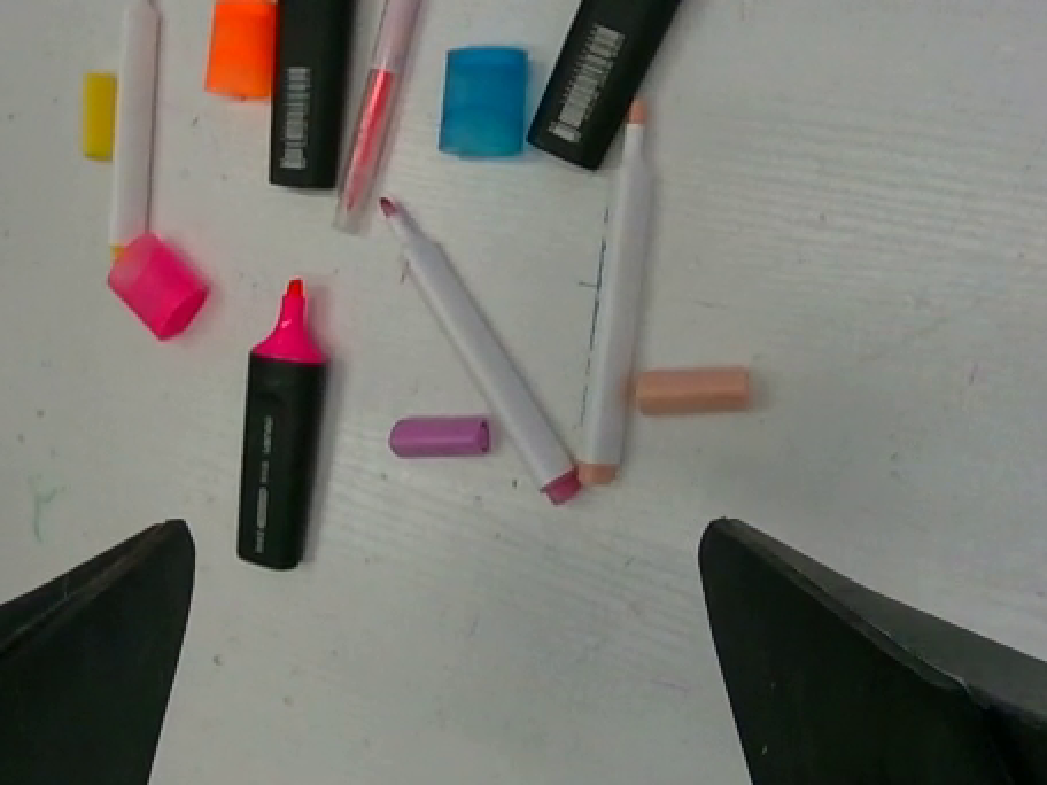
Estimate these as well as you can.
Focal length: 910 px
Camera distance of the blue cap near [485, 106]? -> 27.1 centimeters
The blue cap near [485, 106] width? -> 2.6 centimeters
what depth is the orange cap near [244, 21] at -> 30.2 centimeters
